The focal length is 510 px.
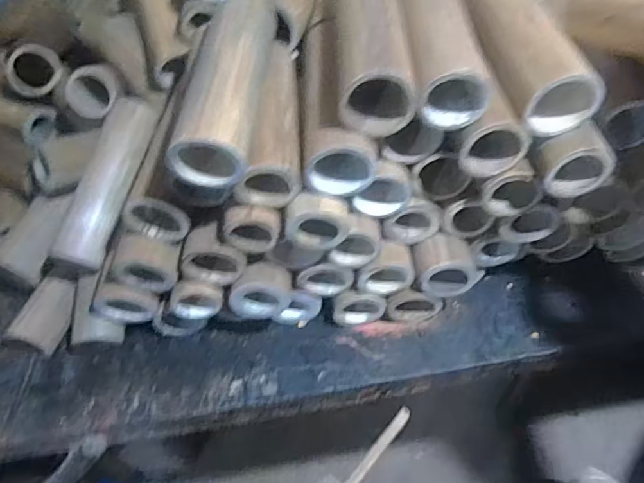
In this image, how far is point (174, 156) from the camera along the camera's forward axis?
359mm

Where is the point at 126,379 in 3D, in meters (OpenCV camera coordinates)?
(-0.338, 0.236, 0.900)

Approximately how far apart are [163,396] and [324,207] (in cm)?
65.6

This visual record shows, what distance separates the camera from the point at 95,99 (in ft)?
1.998

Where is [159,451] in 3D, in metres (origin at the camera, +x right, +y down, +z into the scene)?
(-0.285, 0.364, 0.922)

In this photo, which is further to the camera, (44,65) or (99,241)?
(44,65)

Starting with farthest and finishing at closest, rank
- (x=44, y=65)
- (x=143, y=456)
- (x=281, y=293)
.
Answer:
(x=143, y=456) > (x=44, y=65) > (x=281, y=293)

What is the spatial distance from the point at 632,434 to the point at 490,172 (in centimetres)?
81.9

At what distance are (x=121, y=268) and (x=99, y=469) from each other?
0.555m

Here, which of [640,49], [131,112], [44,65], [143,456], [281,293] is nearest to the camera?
[640,49]

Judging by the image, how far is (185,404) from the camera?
36.01 inches

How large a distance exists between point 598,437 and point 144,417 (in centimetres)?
83.6

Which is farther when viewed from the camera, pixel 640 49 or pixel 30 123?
pixel 30 123

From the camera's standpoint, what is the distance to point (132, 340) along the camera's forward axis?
34.64 inches

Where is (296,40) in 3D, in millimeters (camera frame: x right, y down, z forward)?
(-26, -204, 499)

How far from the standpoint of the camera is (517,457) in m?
0.901

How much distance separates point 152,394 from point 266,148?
2.239ft

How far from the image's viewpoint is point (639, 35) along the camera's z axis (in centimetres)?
32.8

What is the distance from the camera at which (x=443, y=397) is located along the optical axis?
0.954 metres

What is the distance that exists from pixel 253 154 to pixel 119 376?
67.3 centimetres

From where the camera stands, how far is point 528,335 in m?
0.523

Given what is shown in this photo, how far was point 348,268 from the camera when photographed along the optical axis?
1.604 ft

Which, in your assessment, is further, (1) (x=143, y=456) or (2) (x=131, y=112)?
(1) (x=143, y=456)
